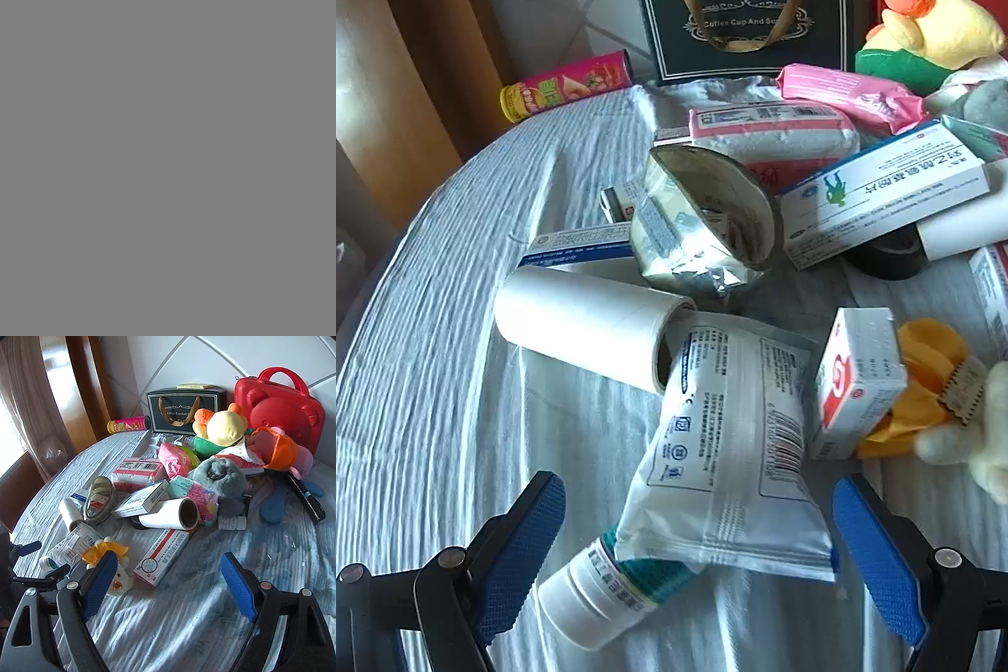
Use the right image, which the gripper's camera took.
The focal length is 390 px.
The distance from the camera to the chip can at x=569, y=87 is 49.5 centimetres.
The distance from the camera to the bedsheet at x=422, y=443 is 19.9 centimetres.
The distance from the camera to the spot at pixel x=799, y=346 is 17.1 centimetres.
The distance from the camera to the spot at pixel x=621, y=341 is 16.2 centimetres.
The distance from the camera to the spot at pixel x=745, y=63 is 43.1 centimetres.
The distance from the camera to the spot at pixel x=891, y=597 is 6.0 centimetres.
